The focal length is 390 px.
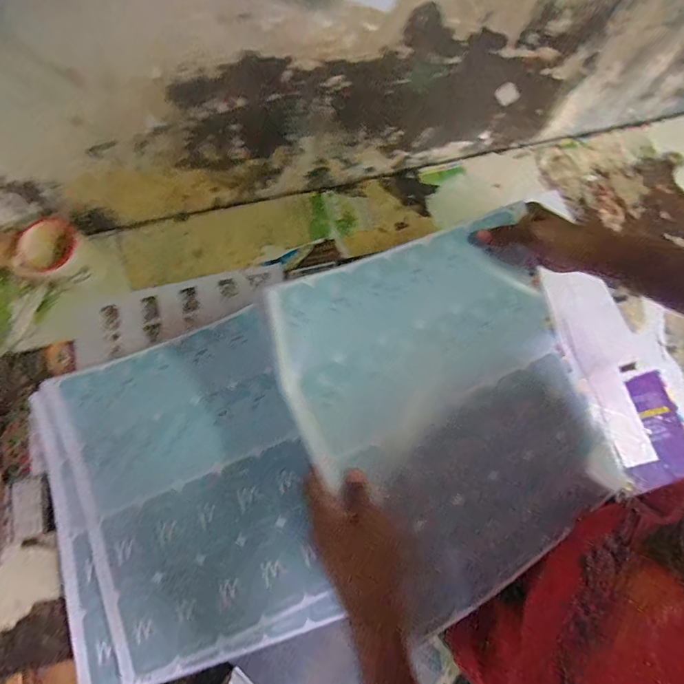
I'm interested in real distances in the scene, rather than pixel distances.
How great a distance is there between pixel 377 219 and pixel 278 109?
9.06 inches

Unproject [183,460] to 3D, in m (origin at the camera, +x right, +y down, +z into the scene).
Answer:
(-0.214, 0.159, 0.521)

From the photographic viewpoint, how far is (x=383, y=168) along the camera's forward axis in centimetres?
67.2

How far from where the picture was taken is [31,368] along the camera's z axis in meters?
0.60

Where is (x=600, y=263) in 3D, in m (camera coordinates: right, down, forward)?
(0.292, -0.088, 0.436)

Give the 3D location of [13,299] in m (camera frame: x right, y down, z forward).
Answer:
(-0.523, -0.067, 0.615)

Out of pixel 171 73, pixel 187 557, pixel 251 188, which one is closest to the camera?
pixel 171 73

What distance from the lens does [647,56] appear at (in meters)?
0.58

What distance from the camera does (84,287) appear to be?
0.61m

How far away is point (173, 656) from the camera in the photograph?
0.47 metres

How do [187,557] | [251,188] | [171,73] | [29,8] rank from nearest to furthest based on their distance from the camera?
[29,8] → [171,73] → [187,557] → [251,188]

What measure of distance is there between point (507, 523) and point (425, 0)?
59.3 centimetres

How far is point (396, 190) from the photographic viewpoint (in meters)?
0.67

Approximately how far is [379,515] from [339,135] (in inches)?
20.82

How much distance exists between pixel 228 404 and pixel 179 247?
0.952 ft

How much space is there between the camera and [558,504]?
1.509ft

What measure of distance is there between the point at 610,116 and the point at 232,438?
32.93 inches

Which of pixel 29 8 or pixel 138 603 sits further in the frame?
pixel 138 603

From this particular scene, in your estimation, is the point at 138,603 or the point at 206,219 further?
the point at 206,219

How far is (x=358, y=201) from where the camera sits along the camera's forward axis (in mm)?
664

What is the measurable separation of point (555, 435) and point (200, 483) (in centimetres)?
46.7

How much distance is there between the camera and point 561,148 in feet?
2.27

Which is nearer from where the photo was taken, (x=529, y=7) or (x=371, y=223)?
(x=529, y=7)
